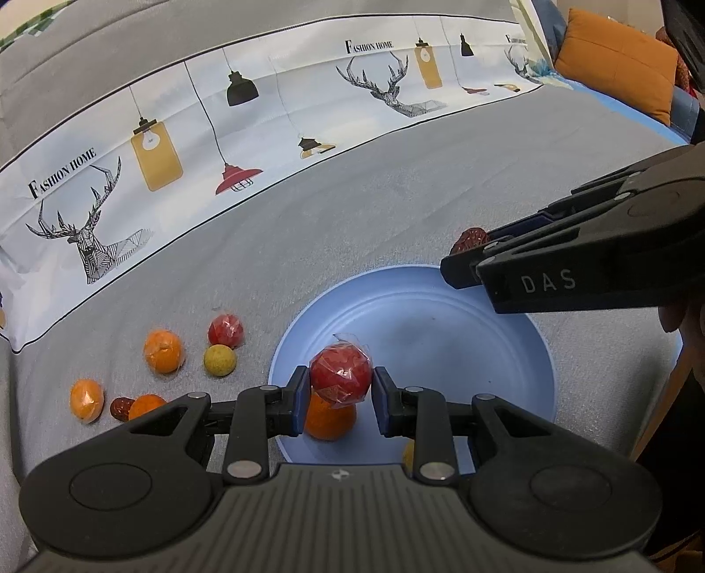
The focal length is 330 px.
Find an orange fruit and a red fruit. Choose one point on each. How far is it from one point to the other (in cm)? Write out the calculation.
Orange fruit: pixel (165, 355), depth ≈ 24.4 cm
Red fruit: pixel (226, 329), depth ≈ 26.0 cm
Gap in the image plane ≈ 5.7 cm
Depth gap = 26.0 − 24.4 = 1.6 cm
Straight-line distance = √(gap in the image plane² + depth gap²) = √(5.7² + 1.6²) = 5.9 cm
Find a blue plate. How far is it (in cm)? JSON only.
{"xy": [439, 337], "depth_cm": 24.6}
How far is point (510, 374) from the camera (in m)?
0.213
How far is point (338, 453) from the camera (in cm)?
19.7
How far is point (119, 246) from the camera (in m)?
0.400
